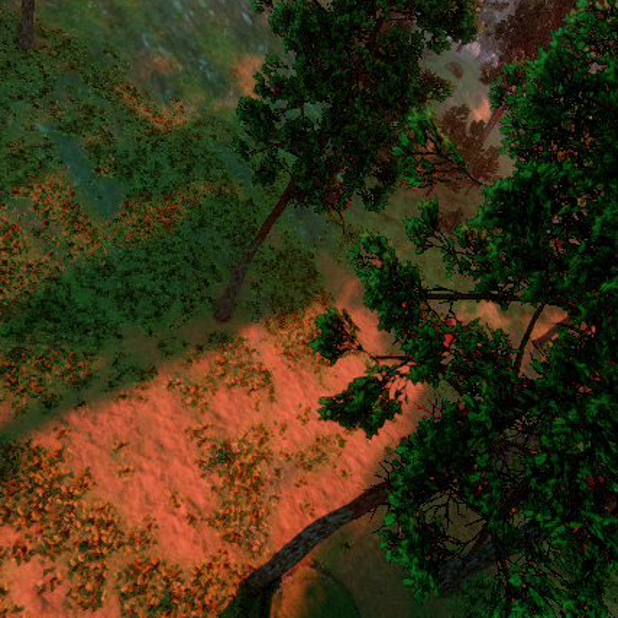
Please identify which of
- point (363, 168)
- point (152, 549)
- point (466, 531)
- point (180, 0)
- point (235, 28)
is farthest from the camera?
point (235, 28)

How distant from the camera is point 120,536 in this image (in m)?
19.4

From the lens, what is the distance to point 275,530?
2228cm

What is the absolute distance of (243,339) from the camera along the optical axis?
88.8 ft

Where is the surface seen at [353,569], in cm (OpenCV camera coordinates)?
(219, 1227, 2267)

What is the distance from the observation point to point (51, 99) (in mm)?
28234

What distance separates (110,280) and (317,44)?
1674 cm

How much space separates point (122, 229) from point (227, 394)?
37.8 feet

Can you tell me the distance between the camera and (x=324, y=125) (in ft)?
58.5

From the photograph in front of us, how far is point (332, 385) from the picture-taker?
2887cm

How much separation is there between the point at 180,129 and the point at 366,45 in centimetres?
2263

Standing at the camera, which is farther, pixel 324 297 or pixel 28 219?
pixel 324 297

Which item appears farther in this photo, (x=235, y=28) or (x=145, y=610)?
(x=235, y=28)

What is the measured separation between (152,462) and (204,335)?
24.5 feet

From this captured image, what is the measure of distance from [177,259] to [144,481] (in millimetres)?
12786

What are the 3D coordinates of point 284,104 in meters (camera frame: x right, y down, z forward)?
(-2.18, -18.70, 41.32)

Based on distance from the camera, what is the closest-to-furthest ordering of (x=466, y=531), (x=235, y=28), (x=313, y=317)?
(x=466, y=531) → (x=313, y=317) → (x=235, y=28)

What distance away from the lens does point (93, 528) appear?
19059mm

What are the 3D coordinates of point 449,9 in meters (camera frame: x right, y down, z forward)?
(4.91, -10.47, 15.32)

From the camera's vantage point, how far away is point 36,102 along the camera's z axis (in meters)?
27.7

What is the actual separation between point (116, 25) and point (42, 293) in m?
22.8

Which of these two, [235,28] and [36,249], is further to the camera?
[235,28]

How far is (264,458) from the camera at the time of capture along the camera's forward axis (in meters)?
23.5
